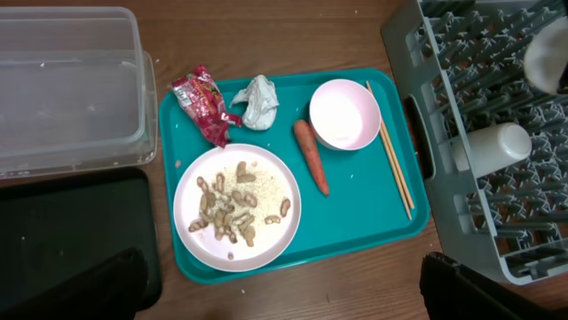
Best lateral move for the gripper to clear the white plate at (209, 250): right.
The red wrapper at (193, 88) is offset from the carrot at (303, 129), in the camera's directions, by 0.167m to the left, 0.060m up and 0.023m back.
Looking at the image, the white plate at (209, 250) is positioned relative to the red wrapper in this vertical direction: down.
